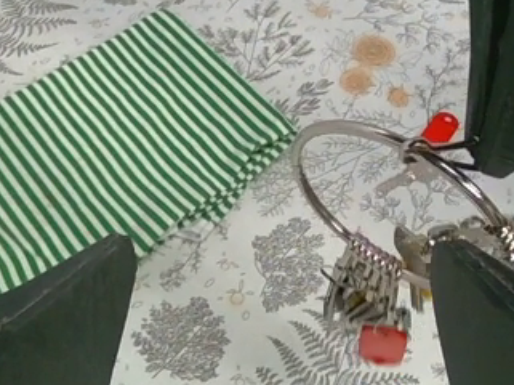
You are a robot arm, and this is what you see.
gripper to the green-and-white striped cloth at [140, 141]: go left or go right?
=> Left
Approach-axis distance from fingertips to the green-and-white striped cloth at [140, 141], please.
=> ~249 mm
